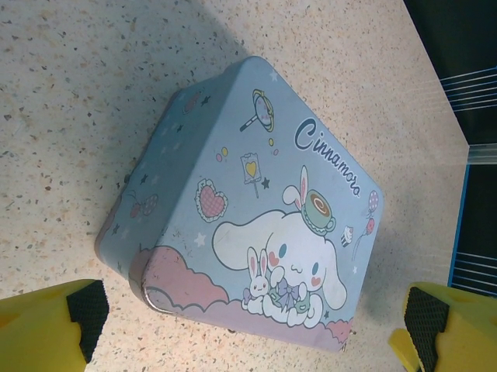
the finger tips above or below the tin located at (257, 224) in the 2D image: below
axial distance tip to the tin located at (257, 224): 0.061 meters
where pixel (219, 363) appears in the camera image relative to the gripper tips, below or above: below
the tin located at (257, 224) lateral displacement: right 0.002 meters
